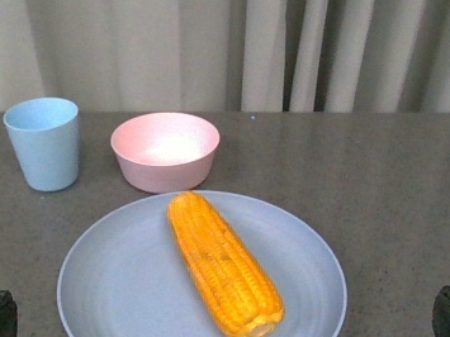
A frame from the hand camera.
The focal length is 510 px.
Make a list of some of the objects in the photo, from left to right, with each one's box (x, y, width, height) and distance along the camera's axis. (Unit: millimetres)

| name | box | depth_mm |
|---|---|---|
| light blue cup | [4, 98, 76, 93] | 502 |
| pink bowl | [110, 113, 109, 80] | 611 |

